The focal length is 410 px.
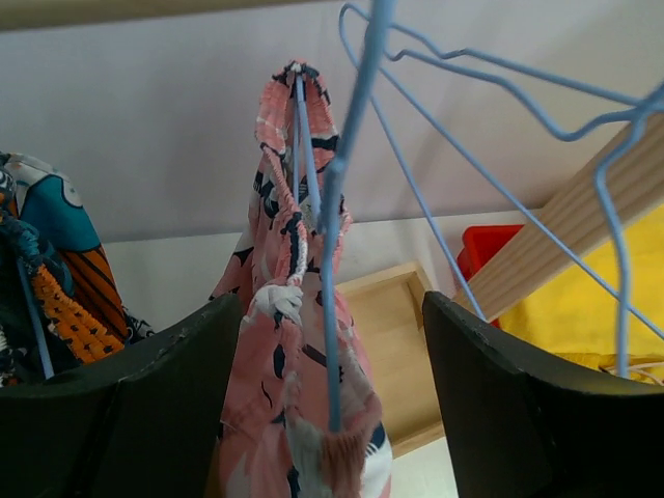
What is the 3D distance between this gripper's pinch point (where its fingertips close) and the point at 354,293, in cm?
47.4

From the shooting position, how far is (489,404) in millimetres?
87

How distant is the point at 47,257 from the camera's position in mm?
226

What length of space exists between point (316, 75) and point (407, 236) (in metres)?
0.458

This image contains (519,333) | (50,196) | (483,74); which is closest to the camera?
(50,196)

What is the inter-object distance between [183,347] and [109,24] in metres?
0.366

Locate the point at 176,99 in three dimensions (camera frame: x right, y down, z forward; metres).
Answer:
(-0.167, -0.156, 0.421)

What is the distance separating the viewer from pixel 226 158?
1.676 ft

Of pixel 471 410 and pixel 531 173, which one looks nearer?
pixel 471 410

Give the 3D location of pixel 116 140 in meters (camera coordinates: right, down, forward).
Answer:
(-0.250, -0.122, 0.456)

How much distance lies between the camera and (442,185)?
655 millimetres

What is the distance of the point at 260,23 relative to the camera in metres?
0.365

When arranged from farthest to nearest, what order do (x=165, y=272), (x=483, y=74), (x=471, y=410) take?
(x=165, y=272) > (x=483, y=74) > (x=471, y=410)

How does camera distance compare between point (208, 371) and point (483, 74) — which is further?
point (483, 74)

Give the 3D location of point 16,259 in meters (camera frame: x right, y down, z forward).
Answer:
(-0.169, 0.007, 0.211)

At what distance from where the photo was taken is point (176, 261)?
62.6 centimetres

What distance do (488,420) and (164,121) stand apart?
457 millimetres

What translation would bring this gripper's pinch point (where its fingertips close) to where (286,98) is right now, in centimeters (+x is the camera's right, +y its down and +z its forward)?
(-3.0, -11.4, 11.2)

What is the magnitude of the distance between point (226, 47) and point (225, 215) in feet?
0.934

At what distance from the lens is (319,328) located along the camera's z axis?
17.5 cm

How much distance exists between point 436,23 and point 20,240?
389 mm

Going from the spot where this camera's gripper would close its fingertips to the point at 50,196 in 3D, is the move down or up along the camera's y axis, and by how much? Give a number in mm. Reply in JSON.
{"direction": "up", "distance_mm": 51}

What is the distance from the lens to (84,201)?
0.540m

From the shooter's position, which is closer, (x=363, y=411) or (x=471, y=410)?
(x=471, y=410)

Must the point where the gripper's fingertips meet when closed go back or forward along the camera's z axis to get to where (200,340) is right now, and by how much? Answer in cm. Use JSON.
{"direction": "back", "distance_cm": 4.4}

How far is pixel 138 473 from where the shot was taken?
0.074 m

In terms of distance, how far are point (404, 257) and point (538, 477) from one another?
2.009 ft
